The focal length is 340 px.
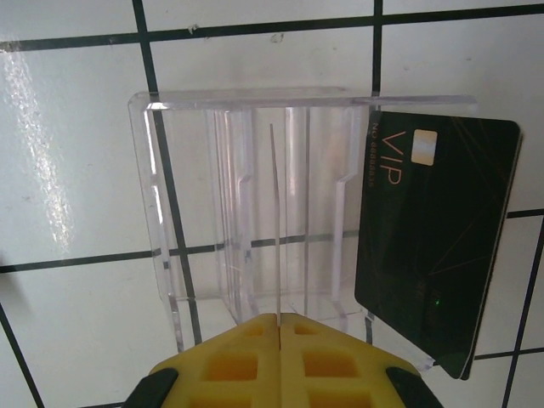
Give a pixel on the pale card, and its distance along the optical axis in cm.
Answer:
(278, 238), 17.1 cm

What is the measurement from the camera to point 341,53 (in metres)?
0.147

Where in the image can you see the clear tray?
[195,212]

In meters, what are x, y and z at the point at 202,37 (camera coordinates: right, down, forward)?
(-0.029, -0.071, 0.140)

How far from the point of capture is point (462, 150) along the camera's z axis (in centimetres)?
9.9

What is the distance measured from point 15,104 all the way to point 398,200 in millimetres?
164

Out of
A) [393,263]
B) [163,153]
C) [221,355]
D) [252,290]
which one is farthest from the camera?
[252,290]

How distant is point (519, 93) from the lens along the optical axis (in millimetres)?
160

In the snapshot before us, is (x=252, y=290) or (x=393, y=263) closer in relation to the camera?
(x=393, y=263)

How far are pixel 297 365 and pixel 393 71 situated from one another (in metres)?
0.136

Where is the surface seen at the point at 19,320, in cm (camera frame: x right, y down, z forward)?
(-13.5, 6.1, 17.9)

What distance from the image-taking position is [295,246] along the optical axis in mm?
174

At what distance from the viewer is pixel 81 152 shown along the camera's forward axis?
0.152m

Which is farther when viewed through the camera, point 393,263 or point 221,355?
point 393,263

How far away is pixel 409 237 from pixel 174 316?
131 mm

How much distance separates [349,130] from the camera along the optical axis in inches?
6.20

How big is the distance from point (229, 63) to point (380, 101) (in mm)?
68

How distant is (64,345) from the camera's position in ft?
0.612

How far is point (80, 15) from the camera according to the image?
0.440ft
